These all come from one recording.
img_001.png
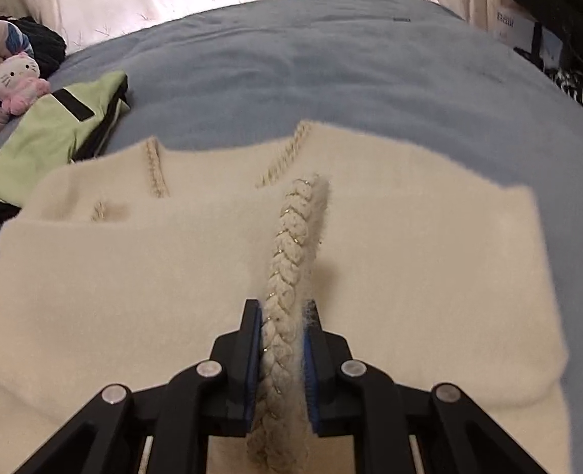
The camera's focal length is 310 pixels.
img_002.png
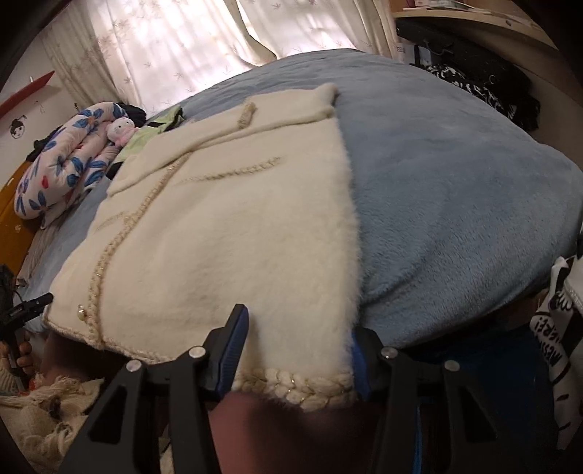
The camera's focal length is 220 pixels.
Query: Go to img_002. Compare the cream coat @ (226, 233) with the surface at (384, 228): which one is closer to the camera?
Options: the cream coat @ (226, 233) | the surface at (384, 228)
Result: the surface at (384, 228)
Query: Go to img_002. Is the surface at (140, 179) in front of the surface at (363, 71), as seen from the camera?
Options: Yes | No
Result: Yes
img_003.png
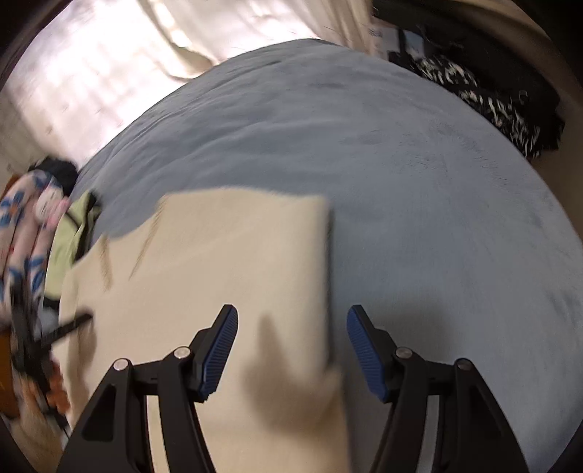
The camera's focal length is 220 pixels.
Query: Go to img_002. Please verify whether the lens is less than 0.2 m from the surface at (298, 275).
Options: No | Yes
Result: Yes
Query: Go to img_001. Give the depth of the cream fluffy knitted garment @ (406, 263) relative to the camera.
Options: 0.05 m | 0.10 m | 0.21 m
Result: 0.21 m
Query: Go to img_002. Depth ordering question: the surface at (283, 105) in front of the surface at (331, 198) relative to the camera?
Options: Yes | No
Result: No
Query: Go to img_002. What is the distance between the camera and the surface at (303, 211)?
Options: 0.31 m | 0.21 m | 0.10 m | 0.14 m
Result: 0.14 m
